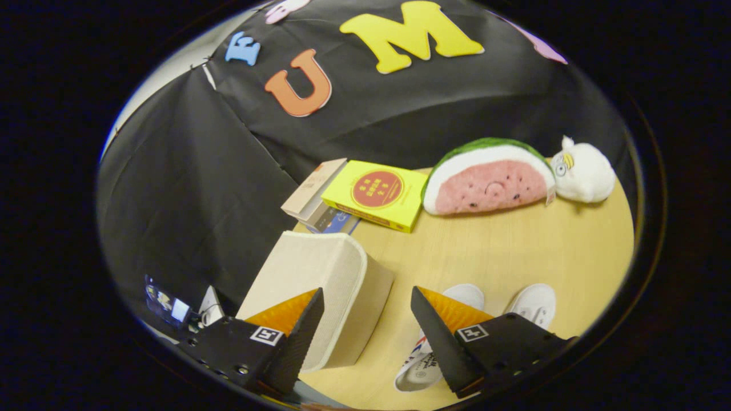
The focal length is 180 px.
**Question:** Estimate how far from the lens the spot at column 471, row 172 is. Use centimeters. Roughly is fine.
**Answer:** 29 cm

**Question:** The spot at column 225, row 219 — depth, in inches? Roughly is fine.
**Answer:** 29 in

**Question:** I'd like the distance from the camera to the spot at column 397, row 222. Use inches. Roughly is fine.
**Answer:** 16 in

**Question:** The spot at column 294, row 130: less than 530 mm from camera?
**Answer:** nope

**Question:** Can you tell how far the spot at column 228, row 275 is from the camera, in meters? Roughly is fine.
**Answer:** 0.72 m

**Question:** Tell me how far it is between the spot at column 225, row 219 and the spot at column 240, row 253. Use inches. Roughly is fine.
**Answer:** 9 in

